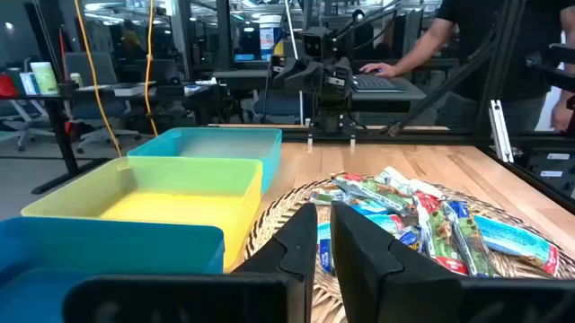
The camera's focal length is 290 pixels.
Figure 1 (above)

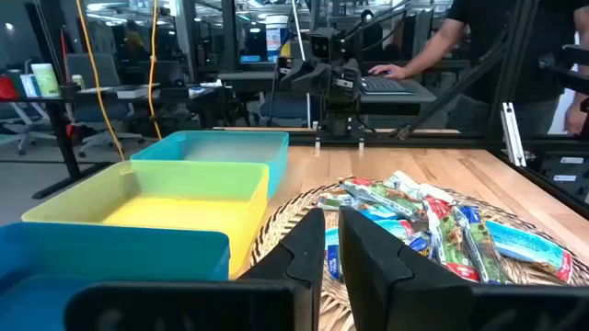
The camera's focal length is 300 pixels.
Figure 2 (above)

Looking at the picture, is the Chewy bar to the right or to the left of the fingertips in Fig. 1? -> right
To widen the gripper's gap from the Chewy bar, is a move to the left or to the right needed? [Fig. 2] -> left
